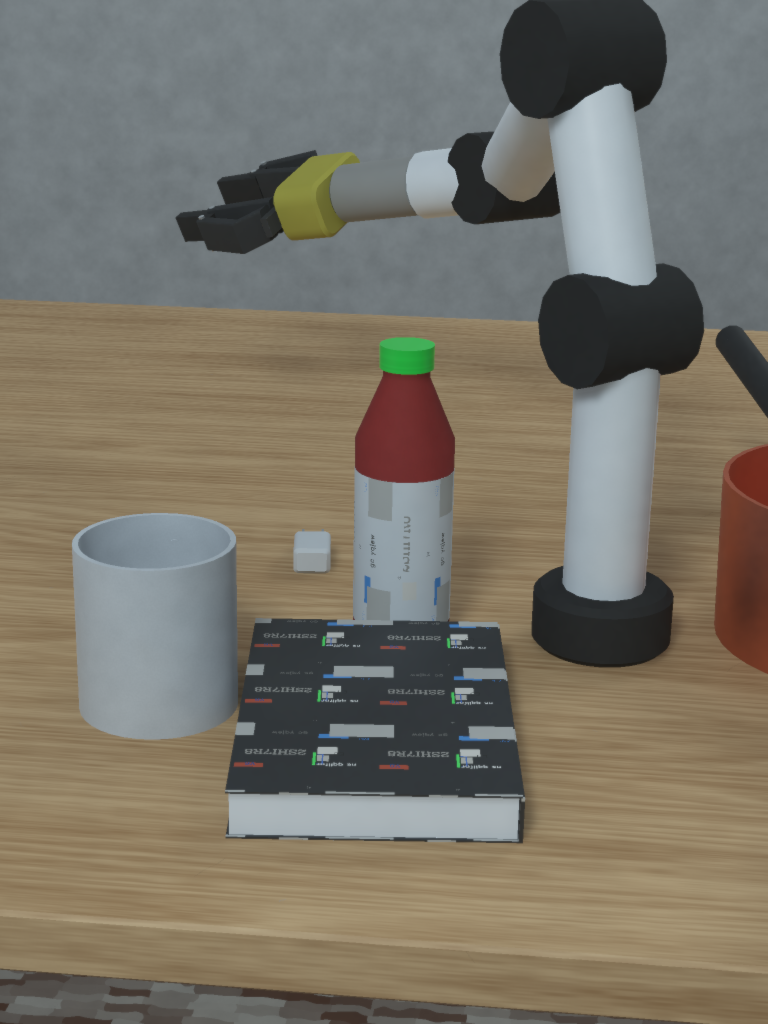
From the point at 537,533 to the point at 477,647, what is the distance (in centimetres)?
24.8

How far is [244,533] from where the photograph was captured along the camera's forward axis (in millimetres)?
1171

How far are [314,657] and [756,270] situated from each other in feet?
11.549

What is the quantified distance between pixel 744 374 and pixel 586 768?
1.291 ft

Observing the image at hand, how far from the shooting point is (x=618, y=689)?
0.955 meters

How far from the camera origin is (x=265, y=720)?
2.819ft

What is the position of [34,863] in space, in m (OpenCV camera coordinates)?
(-0.154, 0.155, 0.777)

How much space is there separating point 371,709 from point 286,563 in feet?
0.863

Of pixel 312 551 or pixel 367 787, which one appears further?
pixel 312 551

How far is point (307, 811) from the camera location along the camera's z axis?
79.7cm

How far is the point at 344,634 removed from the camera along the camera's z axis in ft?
3.144

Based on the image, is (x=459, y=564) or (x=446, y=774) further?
(x=459, y=564)

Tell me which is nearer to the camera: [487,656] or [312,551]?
[487,656]

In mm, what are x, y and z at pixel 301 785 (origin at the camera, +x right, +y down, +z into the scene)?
(-37, 124, 798)

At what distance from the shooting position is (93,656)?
2.909 feet

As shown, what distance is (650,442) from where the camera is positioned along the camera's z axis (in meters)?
0.960

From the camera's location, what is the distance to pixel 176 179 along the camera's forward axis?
13.385 feet
